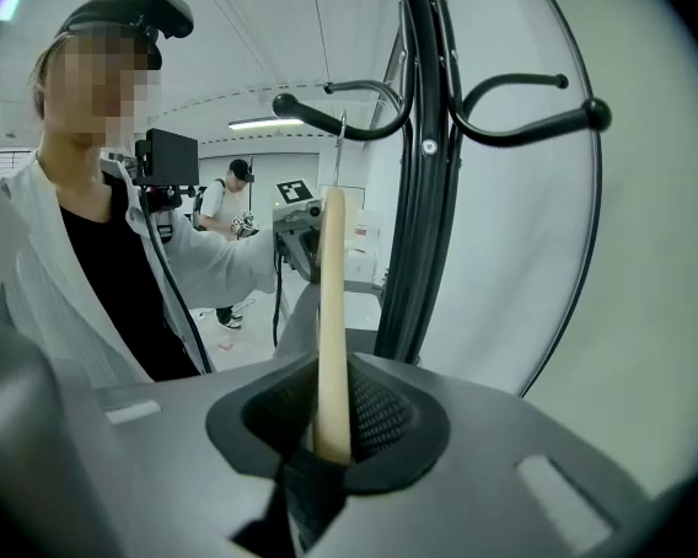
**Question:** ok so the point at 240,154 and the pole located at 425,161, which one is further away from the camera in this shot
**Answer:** the point at 240,154

